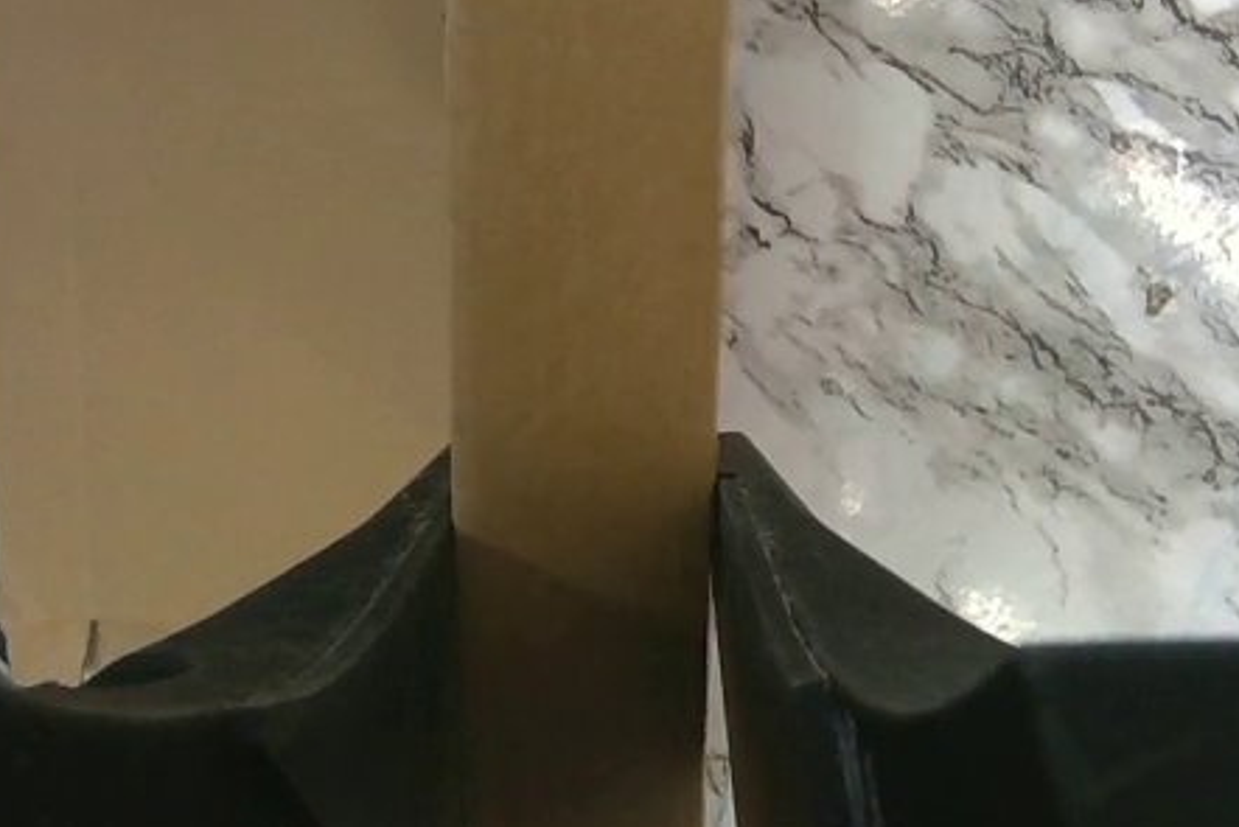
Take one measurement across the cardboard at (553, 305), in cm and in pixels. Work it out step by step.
Actual size ≈ 2.7 cm
Edge pixels: (455, 305), (716, 305)
Size in the image = 716 − 455 = 261 px
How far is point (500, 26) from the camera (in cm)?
10.7
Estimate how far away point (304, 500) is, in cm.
26.7
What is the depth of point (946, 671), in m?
0.07
